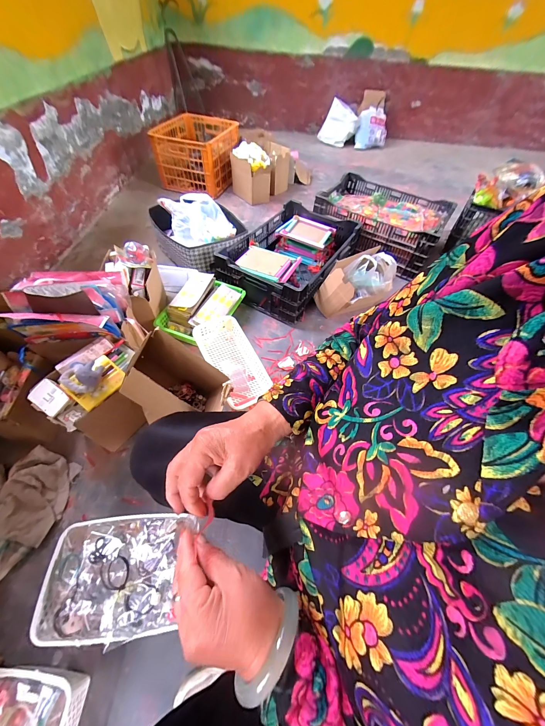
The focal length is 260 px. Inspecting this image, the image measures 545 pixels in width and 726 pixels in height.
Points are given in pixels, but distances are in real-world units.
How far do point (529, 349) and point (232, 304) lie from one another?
0.99 m

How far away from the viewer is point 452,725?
128 millimetres

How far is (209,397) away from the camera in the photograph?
66.1cm

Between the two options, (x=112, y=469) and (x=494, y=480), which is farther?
(x=112, y=469)

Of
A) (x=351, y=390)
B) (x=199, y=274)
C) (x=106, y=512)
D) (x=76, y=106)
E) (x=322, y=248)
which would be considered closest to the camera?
(x=351, y=390)

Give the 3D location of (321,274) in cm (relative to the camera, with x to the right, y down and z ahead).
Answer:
(20.4, -37.1, 109.8)

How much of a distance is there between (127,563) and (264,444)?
1.678ft

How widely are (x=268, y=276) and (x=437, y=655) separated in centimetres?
101.0

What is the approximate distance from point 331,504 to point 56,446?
0.88 m

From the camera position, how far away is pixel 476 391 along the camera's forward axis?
16.0cm

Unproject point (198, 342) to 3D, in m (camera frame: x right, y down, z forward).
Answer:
(-0.214, -0.060, 0.763)

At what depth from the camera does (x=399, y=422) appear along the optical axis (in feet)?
0.64

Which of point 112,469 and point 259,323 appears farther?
point 259,323

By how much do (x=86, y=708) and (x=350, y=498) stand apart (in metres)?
0.74

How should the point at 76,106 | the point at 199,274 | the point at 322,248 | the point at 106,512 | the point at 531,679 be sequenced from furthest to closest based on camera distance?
1. the point at 76,106
2. the point at 322,248
3. the point at 199,274
4. the point at 106,512
5. the point at 531,679

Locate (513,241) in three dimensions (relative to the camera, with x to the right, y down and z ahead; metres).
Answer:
(0.153, -0.077, 0.167)

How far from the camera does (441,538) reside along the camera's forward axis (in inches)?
5.65

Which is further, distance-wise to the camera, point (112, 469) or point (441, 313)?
point (112, 469)

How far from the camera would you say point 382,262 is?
984mm

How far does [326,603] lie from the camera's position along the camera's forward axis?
0.645ft

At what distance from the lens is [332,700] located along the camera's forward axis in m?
0.19

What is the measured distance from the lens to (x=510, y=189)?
1.21m

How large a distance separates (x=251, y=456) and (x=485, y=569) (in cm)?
18.3
